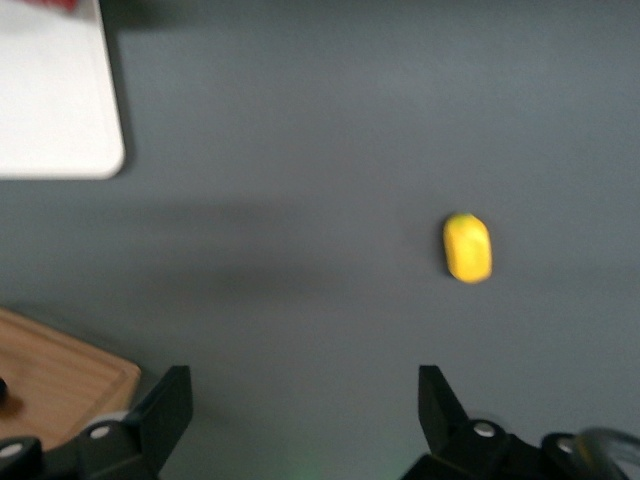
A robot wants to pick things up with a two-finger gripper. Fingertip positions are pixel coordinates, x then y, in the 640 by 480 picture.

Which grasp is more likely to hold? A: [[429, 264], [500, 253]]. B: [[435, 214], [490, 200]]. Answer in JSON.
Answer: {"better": "A", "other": "slips"}

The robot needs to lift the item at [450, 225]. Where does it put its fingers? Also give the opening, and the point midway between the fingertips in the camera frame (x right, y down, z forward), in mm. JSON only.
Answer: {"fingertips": [[436, 249], [491, 239]], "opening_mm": 64, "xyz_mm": [163, 5, 451]}

